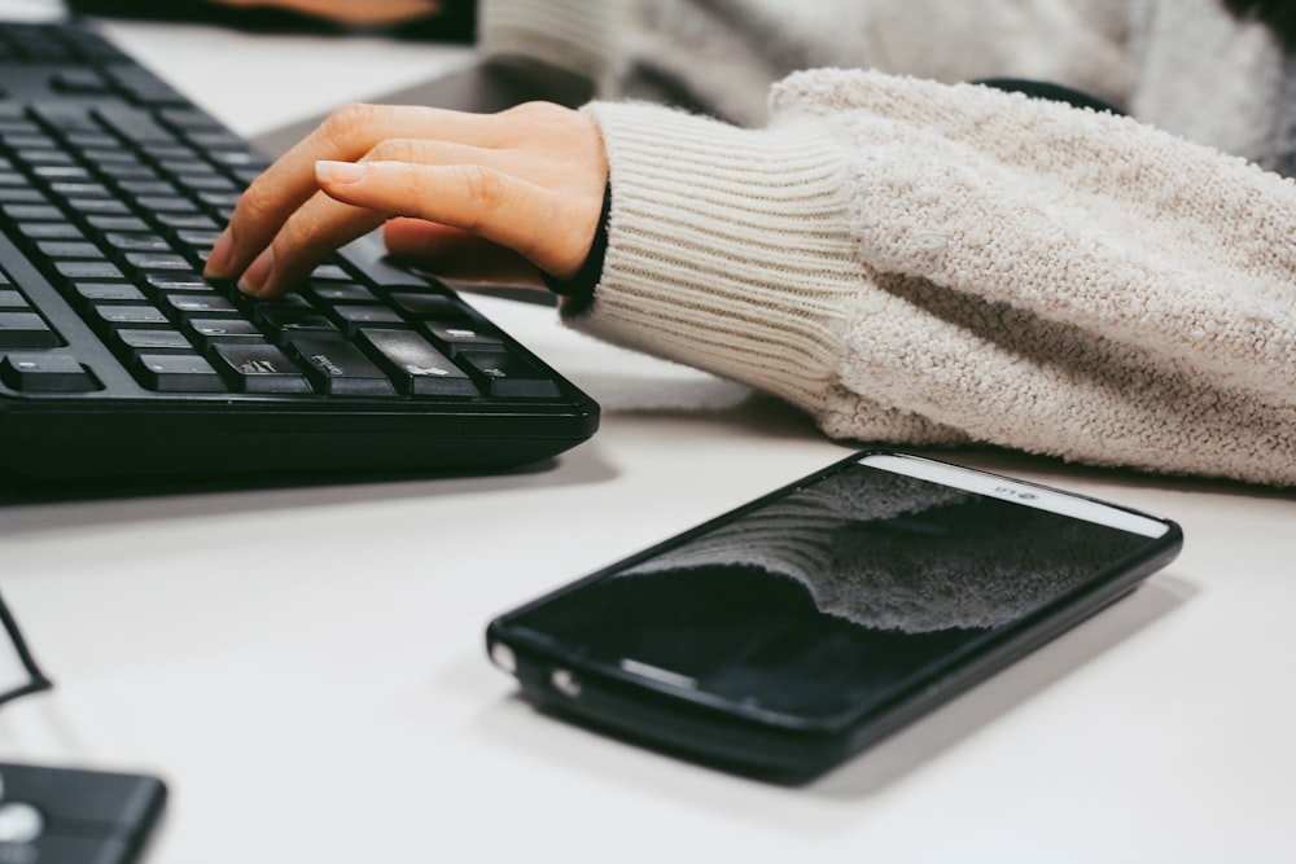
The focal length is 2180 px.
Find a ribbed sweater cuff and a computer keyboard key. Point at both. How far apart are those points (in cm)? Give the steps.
Ribbed sweater cuff: at (727, 248), depth: about 52.4 cm
Computer keyboard key: at (419, 364), depth: about 48.4 cm
Offset across the image: about 7.6 cm
Depth offset = 52.4 - 48.4 = 4.0 cm
Straight-line distance = sqrt(offset across the image^2 + depth offset^2) = sqrt(7.6^2 + 4.0^2) = 8.6 cm
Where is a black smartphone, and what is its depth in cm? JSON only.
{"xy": [823, 613], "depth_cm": 40.6}
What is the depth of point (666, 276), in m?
0.524
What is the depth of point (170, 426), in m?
0.448
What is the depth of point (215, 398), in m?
0.452
